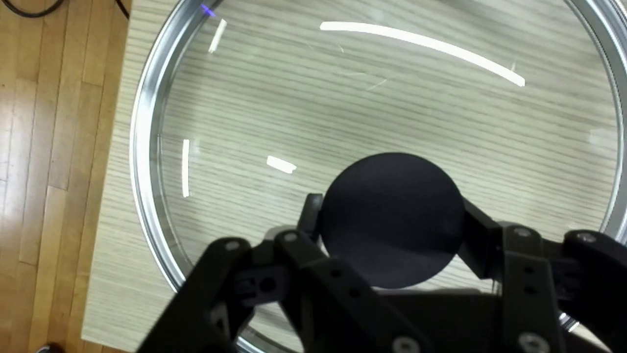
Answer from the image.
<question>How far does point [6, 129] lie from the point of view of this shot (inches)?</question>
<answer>around 42.5 inches</answer>
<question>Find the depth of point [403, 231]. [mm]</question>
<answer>around 144 millimetres</answer>
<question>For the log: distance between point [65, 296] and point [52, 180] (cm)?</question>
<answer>around 40.4 centimetres</answer>
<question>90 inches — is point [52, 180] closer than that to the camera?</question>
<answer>yes</answer>
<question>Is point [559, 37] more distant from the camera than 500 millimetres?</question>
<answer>no</answer>
